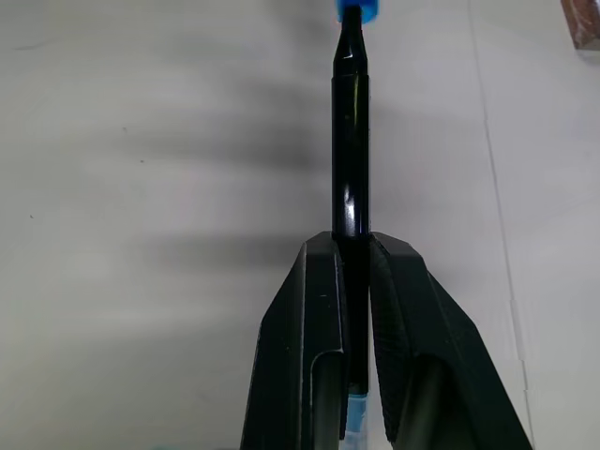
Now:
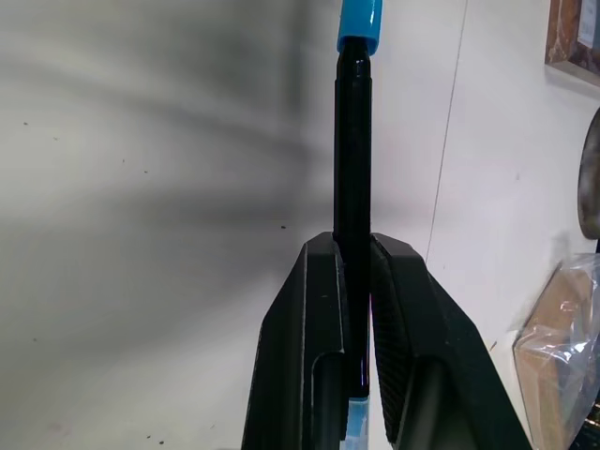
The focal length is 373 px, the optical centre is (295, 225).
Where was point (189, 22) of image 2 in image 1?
[244, 94]
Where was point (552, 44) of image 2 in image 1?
[576, 30]
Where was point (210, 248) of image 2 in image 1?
[290, 249]
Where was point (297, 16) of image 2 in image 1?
[319, 70]
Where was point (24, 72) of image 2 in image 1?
[151, 146]
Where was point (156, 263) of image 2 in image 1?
[251, 264]
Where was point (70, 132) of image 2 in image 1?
[181, 178]
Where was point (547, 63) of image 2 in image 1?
[577, 48]
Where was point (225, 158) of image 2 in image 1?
[287, 180]
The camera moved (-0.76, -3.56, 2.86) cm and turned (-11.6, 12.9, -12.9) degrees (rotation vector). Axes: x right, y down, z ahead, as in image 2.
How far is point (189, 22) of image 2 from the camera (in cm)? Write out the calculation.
In image 1: (244, 94)
Lens distortion: small
Corrected for the turn = (244, 94) rotated by (11.6, -12.9, 12.9) degrees = (190, -28)
Shift in y = -28 - 22 = -50 px
Pixels from centre = -28 - 225 = -253 px
Depth = (focal length × move down - pixels from centre × move ahead) / shift = (373 × (-3.56) - (-253) × 2.86) / (-50) = (-1327.88 - (-723.58)) / (-50) = -604.3 / (-50) = 12.1 cm
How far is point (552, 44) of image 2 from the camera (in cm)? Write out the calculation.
In image 1: (576, 30)
Lens distortion: small
Corrected for the turn = (576, 30) rotated by (11.6, -12.9, 12.9) degrees = (525, 21)
Shift in x = 525 - 552 = -27 px
Pixels from centre = 525 - 295 = 230 px
Depth = (focal length × move right - pixels from centre × move ahead) / shift = (373 × (-0.76) - 230 × 2.86) / (-27) = (-283.48 - 657.8) / (-27) = -941.28 / (-27) = 34.9 cm
